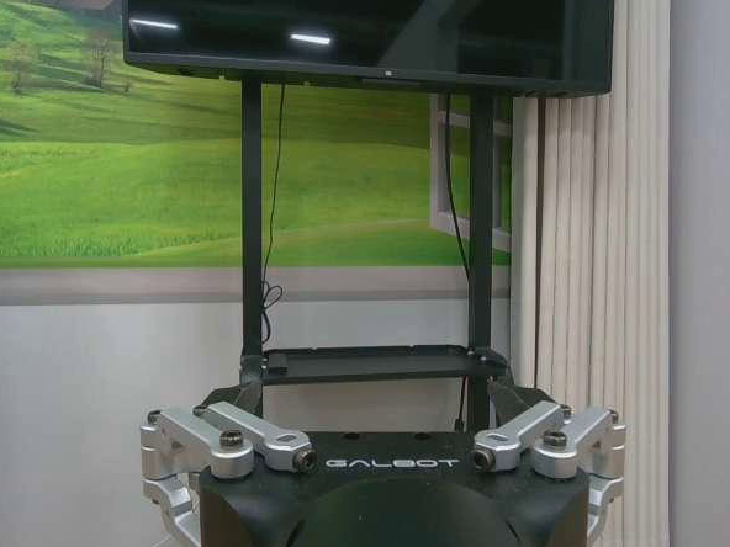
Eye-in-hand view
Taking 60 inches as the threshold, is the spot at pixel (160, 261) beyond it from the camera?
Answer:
no
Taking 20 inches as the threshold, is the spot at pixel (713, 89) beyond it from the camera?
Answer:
yes
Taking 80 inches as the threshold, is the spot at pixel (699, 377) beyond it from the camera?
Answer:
no
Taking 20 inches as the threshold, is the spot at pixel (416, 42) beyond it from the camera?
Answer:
yes
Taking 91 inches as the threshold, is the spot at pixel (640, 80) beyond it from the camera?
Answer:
no
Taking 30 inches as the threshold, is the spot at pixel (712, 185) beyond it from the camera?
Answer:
yes
